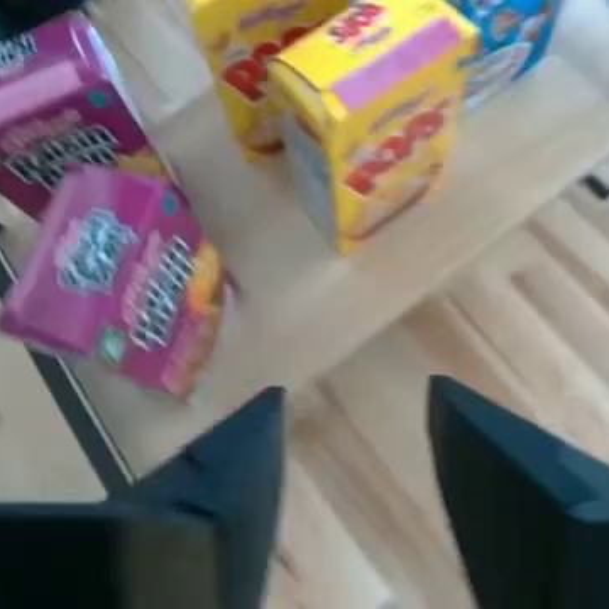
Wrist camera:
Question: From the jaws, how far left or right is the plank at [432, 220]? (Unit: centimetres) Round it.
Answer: Right by 6 cm.

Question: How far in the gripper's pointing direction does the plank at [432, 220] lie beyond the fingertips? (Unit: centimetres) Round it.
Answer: 22 cm.

